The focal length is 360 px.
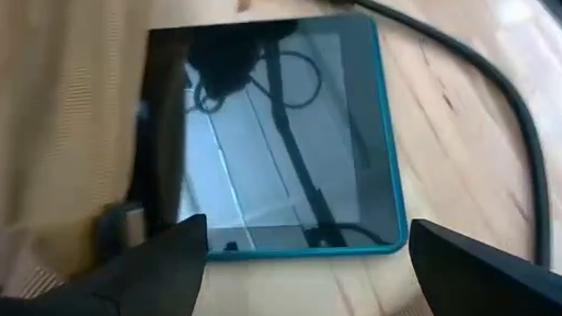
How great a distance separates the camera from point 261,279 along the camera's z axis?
144mm

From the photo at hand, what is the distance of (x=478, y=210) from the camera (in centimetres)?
15.3

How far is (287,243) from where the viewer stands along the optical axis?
0.485 ft

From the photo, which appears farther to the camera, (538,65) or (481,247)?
(538,65)

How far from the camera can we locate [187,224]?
0.10m

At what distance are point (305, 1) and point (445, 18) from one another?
76 mm

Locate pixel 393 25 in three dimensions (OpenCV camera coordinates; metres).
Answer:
(0.060, -0.071, 0.195)

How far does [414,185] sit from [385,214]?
0.067 ft

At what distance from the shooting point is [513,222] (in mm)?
151

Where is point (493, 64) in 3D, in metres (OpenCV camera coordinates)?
(0.106, -0.047, 0.183)

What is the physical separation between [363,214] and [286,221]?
0.108ft

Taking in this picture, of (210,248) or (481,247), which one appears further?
(210,248)

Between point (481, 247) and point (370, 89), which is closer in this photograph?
point (481, 247)

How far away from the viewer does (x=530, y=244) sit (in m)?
0.15

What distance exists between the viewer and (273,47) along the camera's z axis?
0.19 meters

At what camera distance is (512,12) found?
0.20 m

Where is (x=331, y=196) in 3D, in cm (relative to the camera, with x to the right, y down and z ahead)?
(2.2, 1.7, 15.5)

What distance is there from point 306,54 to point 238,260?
0.11 metres

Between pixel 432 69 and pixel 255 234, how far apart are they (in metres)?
0.12

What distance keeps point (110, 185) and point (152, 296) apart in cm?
5.2

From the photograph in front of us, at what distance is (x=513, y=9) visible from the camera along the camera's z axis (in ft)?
0.64
